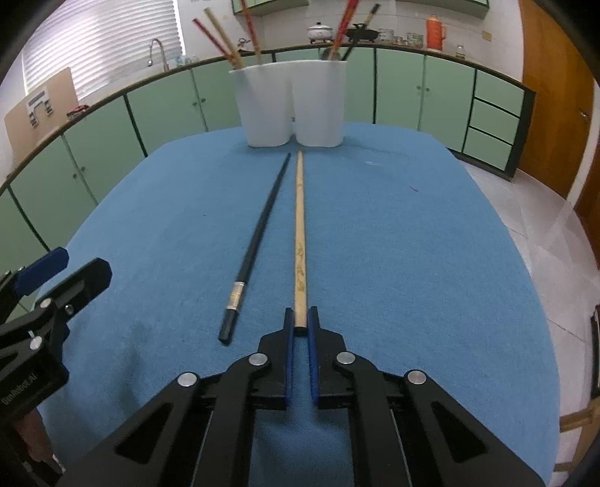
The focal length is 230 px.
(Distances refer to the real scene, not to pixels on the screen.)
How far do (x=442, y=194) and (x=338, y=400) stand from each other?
22.0 centimetres

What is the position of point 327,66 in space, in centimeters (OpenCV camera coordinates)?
(3.1, -21.4, 19.4)

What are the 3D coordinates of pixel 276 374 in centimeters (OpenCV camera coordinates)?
(-0.8, 4.1, 7.2)

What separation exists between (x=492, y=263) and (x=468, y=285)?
4.1 cm

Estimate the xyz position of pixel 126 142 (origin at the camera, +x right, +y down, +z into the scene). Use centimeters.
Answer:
(-102.2, -66.3, 94.6)

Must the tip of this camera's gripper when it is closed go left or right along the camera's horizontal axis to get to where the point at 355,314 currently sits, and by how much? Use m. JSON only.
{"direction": "right", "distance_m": 0.031}

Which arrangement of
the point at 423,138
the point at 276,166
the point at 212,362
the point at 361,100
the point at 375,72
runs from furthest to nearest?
the point at 361,100 > the point at 375,72 > the point at 423,138 > the point at 276,166 > the point at 212,362

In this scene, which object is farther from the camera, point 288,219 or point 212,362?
point 288,219

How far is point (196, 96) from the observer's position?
3.840 feet

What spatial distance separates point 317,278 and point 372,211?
8.3cm

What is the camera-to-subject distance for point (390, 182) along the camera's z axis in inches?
8.55

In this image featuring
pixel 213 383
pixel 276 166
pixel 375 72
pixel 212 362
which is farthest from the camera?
pixel 375 72

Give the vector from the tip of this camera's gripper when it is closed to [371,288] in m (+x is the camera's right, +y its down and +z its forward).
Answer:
(0.043, -0.016, 0.009)

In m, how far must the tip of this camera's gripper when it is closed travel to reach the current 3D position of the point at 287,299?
0.02

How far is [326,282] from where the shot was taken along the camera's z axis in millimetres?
145

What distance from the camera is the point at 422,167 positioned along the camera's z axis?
239 millimetres

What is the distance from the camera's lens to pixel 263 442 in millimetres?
83

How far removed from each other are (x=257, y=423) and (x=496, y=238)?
23.4 centimetres

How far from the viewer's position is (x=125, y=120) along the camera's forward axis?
86.8 cm

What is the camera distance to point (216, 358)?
0.379 ft

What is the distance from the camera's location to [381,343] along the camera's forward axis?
11.4 cm

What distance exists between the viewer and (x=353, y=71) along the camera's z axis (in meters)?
1.30

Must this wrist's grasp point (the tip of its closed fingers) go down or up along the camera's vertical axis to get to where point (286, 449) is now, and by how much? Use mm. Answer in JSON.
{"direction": "down", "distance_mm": 57}

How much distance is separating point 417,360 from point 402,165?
22.1cm

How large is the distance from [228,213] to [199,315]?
10.3 centimetres

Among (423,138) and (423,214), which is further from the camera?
(423,138)

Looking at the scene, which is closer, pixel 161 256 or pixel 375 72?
pixel 161 256
